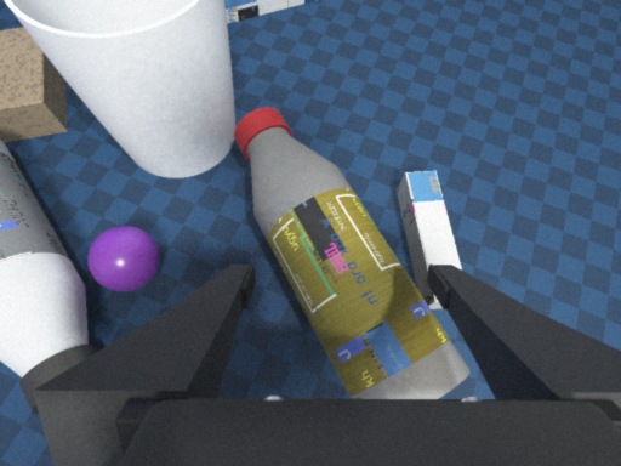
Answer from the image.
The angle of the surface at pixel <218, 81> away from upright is 4 degrees.
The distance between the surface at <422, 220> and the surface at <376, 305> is 70 mm.
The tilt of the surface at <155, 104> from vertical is 3 degrees.
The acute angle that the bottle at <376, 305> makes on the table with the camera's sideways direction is 62 degrees.
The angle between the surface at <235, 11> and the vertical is 0 degrees.
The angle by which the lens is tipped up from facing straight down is 23 degrees.
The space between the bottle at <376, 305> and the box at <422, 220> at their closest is 9 mm.
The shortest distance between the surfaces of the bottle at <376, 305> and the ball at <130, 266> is 52 mm.
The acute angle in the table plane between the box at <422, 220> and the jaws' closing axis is 84 degrees.
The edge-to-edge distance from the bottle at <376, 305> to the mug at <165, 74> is 8 mm.
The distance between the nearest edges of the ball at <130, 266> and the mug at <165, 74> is 41 mm.
